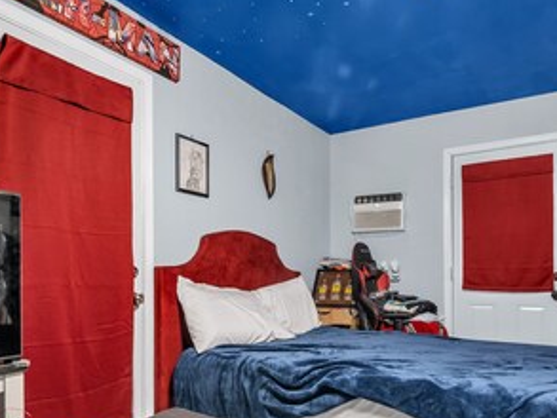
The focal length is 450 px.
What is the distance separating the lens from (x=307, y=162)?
4.35m

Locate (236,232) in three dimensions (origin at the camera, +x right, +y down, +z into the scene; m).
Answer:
(-0.30, 0.21, 3.28)

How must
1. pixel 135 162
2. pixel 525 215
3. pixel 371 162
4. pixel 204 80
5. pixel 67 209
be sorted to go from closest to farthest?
pixel 67 209 → pixel 135 162 → pixel 204 80 → pixel 525 215 → pixel 371 162

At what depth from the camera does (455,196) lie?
408cm

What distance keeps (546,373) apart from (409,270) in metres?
2.29

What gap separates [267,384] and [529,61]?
2.86 metres

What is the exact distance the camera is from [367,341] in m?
2.79

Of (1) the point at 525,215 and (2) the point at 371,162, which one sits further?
(2) the point at 371,162

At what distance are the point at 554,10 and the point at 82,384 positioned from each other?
10.5 ft

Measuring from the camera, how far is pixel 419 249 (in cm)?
417

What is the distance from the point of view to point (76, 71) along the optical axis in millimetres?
2229

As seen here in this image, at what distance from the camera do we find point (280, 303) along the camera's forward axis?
3169 mm

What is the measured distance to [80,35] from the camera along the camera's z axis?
7.63ft

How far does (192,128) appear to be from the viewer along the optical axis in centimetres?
302

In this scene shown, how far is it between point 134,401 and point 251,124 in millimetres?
2207

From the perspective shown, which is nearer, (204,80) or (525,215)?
(204,80)

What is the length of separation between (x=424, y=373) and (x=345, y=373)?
35cm

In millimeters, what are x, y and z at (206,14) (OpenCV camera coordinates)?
(-403, -1059, 2668)

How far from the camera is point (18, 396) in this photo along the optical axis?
55.2 inches

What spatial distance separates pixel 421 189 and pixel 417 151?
37 cm

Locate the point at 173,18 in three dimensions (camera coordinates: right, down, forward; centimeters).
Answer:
(-60, -106, 272)

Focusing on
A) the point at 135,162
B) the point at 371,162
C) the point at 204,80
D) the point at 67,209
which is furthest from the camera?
the point at 371,162

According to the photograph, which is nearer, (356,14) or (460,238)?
(356,14)
